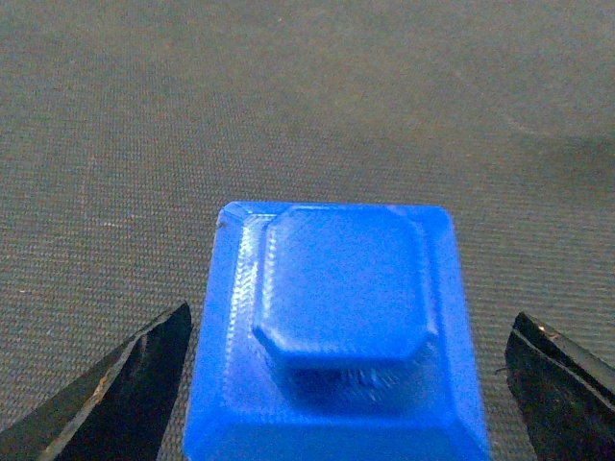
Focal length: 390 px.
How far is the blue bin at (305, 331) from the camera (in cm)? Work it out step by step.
True size ≈ 4.6 cm
Endpoints: (201, 331), (469, 331)
Apparent size = 469 - 201 = 268 px
Depth = focal length * true size / apparent size = 390 * 4.6 / 268 = 6.7 cm
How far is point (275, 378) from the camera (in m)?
0.06
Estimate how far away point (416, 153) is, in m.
0.17
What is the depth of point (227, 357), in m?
0.07
